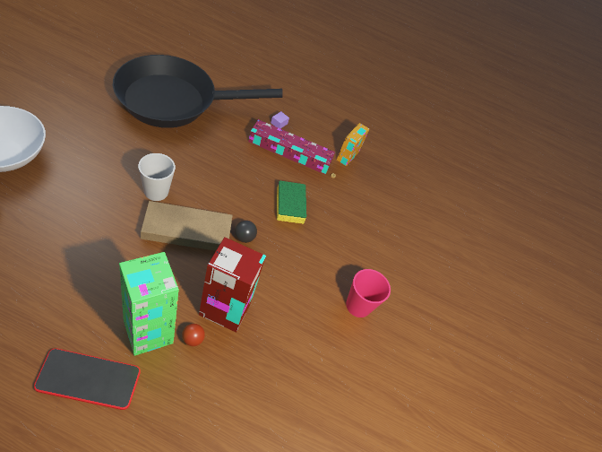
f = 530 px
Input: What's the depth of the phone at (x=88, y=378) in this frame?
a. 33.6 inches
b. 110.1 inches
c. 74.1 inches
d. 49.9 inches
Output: a. 33.6 inches
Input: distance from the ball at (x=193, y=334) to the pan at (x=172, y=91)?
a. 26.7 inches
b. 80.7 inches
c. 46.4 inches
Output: a. 26.7 inches
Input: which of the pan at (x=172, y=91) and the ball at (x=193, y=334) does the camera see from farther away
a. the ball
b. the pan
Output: b. the pan
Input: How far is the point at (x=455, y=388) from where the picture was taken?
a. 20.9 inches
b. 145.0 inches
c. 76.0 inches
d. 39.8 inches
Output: d. 39.8 inches
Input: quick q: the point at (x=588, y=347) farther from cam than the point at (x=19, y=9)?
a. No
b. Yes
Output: a. No
